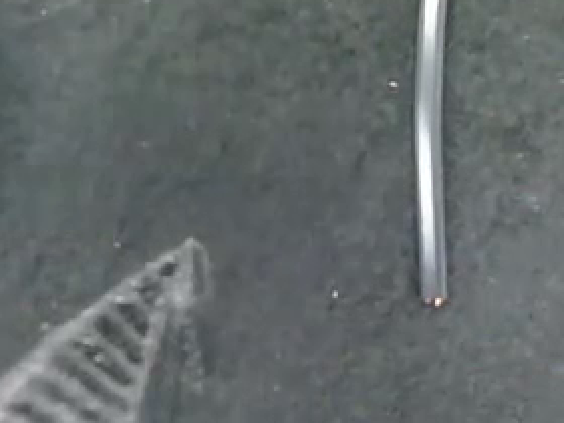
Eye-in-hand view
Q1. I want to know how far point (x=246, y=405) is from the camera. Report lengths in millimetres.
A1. The camera is 156 mm from point (x=246, y=405).

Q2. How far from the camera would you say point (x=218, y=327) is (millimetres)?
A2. About 157 mm from the camera.

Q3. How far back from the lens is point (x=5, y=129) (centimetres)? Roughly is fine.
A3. That's 16 cm.

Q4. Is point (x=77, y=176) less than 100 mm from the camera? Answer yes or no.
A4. no

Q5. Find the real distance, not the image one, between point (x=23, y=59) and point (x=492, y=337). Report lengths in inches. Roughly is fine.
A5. The distance is about 4 in.

